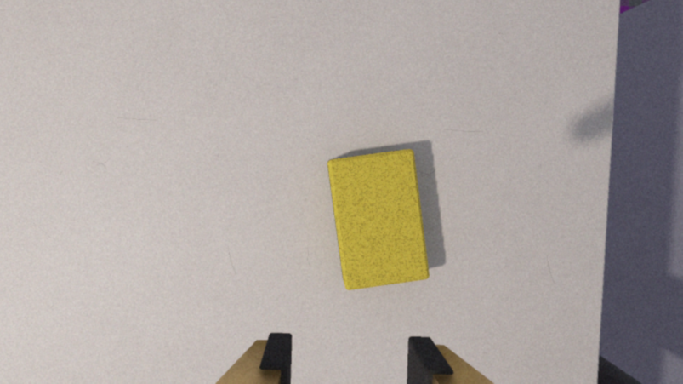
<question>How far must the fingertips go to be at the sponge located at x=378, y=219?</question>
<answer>Around 21.2 centimetres</answer>
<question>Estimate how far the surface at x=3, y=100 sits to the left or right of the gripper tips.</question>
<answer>Left by 23.2 centimetres</answer>
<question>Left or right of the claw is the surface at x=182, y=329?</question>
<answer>Left</answer>
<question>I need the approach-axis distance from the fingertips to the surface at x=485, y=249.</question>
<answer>Around 23.7 centimetres</answer>
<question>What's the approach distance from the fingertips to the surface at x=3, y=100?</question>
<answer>Around 22.7 centimetres</answer>
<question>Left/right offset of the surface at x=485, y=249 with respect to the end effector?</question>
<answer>Right by 11.7 centimetres</answer>
